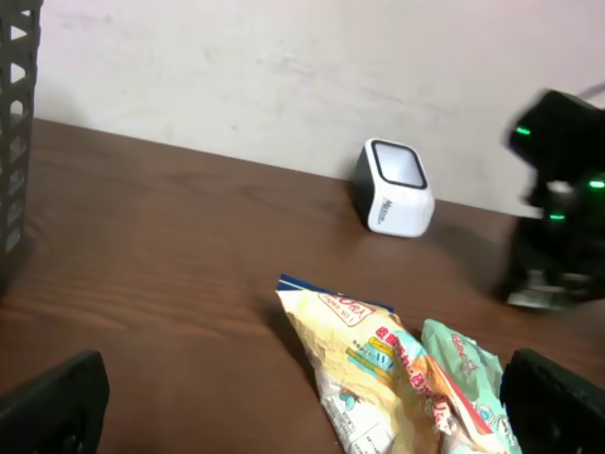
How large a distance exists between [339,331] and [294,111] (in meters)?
0.40

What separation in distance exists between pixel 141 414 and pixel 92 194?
0.26 meters

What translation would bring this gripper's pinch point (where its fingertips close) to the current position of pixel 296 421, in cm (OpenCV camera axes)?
(-0.3, 9.7, 17.8)

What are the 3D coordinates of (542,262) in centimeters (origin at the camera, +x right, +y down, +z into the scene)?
(23.6, 3.5, 40.0)

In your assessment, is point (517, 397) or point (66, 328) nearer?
point (517, 397)

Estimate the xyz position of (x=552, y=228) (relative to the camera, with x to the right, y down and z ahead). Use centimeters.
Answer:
(23.7, 0.2, 38.5)

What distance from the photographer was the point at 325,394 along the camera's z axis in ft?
0.91

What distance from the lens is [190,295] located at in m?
0.34

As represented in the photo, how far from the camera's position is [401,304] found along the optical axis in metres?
0.42

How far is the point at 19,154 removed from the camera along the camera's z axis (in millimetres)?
262

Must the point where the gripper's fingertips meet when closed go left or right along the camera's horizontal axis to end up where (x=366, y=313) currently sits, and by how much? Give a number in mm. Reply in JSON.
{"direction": "right", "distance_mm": 42}

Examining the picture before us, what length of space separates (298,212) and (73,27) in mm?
354

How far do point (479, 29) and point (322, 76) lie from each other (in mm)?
221

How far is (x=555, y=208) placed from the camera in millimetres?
378

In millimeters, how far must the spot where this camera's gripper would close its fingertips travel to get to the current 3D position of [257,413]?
198

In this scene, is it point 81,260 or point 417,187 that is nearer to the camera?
point 81,260

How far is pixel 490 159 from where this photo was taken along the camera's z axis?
653 millimetres

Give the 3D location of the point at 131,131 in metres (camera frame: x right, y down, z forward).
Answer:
(-0.237, -0.132, 0.567)

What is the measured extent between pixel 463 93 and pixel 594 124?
0.899 feet

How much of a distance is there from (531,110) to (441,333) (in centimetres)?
23.1

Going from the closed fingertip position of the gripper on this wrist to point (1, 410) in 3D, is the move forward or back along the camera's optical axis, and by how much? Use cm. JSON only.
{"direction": "back", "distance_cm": 2.9}

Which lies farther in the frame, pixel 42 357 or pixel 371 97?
pixel 371 97

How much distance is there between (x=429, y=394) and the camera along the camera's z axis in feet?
0.71

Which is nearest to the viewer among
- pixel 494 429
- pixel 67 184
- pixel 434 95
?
pixel 494 429

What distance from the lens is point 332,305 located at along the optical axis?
0.878 feet

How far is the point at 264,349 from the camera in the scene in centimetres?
31.6

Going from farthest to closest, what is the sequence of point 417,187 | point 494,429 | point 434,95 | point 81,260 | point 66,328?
point 434,95
point 417,187
point 81,260
point 66,328
point 494,429
